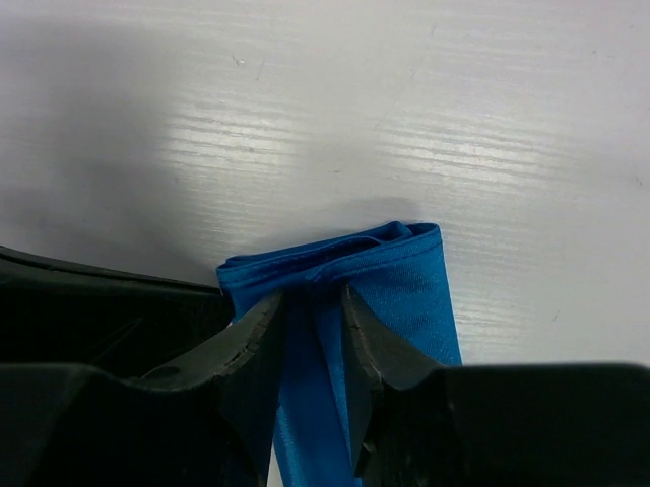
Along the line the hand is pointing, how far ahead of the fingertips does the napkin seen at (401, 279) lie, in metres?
That'd be 0.010 m.
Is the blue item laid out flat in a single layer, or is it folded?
The blue item is folded.
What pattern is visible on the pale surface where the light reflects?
Fine, streaky parallel lines
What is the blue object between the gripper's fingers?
A piece of cloth
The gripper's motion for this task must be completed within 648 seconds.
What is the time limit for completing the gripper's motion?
The time limit is 648 seconds.
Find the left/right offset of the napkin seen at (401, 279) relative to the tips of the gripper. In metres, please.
0.035 m to the right or so.
